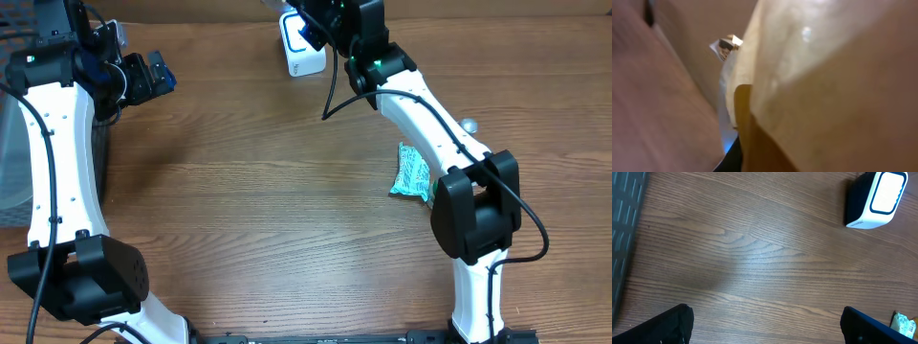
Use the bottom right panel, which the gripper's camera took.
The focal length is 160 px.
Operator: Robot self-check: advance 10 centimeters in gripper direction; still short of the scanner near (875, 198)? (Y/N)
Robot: Y.
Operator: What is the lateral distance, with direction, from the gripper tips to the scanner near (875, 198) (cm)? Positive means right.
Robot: 23.2
